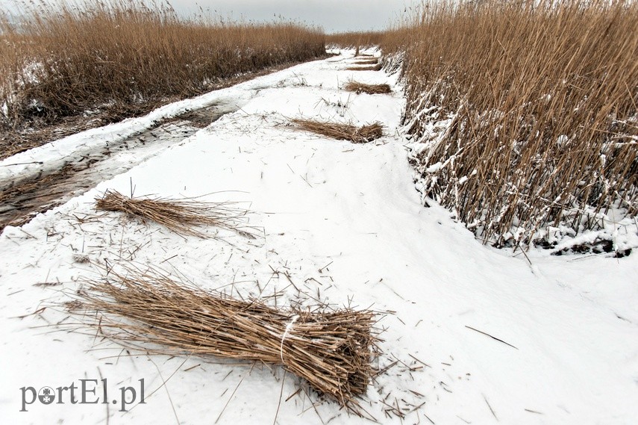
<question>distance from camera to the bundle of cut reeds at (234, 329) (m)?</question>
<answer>~1.60 meters</answer>
